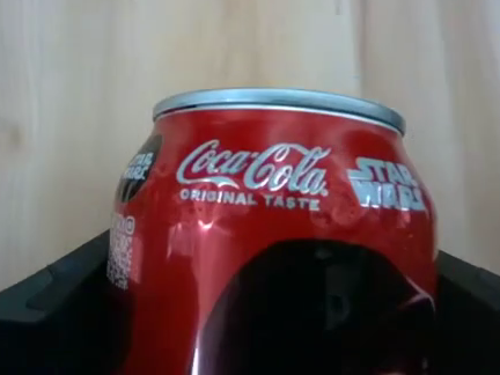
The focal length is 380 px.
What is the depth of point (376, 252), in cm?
6.1
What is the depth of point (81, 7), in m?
0.15
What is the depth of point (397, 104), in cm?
16.3
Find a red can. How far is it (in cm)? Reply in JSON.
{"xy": [272, 273], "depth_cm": 5.9}
